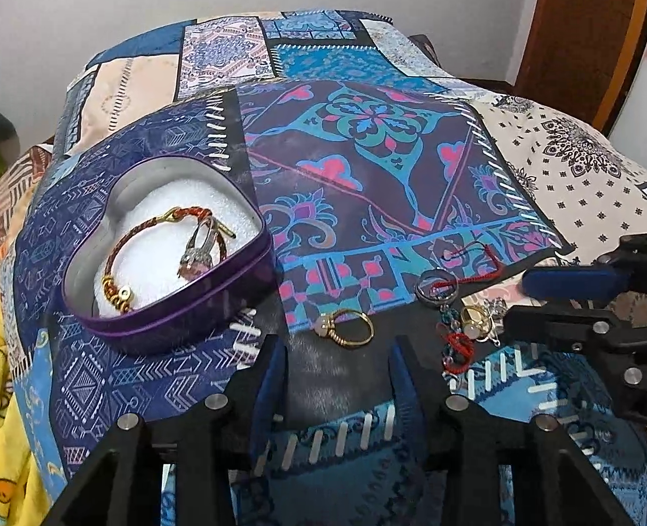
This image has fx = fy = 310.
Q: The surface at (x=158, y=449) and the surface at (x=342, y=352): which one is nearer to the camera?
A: the surface at (x=158, y=449)
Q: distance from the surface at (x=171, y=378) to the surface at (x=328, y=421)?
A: Roughly 0.068 metres in a straight line.
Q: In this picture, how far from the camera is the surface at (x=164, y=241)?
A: About 0.128 metres from the camera.
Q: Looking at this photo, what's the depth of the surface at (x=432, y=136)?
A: Its depth is about 0.199 metres.
